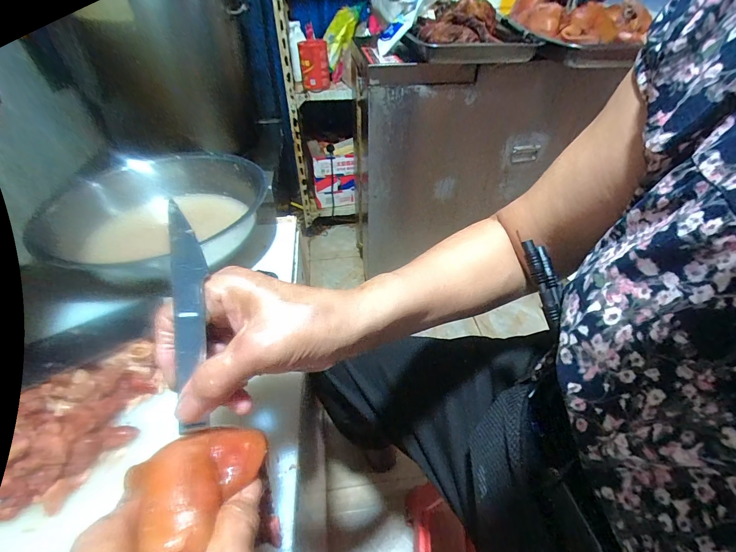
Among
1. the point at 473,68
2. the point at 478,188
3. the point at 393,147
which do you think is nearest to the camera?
the point at 473,68

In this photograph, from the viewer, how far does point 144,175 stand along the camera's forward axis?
53.9cm

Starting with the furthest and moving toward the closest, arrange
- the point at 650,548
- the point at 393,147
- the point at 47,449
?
the point at 393,147, the point at 47,449, the point at 650,548

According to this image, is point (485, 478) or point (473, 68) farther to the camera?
point (473, 68)

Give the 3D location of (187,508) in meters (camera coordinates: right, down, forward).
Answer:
(-0.086, 0.111, 0.162)

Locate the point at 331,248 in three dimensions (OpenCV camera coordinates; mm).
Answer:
(-171, -130, 1588)

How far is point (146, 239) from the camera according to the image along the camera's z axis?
0.545 m

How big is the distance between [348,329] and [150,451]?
20.7cm

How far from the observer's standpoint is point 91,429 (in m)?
0.277

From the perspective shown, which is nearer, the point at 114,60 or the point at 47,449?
the point at 47,449

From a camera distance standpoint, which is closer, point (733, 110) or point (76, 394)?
point (733, 110)

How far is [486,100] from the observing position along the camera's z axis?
902mm

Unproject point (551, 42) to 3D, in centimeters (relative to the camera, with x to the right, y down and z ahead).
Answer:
(43.3, -55.2, 80.3)

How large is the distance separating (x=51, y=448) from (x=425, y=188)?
95.2 cm

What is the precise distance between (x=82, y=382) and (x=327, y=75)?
1.375m

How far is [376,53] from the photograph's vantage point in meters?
0.896

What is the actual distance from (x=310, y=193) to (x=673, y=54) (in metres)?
1.438

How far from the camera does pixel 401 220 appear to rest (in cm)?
108.3

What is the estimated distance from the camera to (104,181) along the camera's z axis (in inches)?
19.33

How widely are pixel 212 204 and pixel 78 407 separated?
14.95 inches

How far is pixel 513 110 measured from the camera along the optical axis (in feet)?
3.055

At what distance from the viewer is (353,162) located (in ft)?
4.864

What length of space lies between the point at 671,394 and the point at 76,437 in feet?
1.296
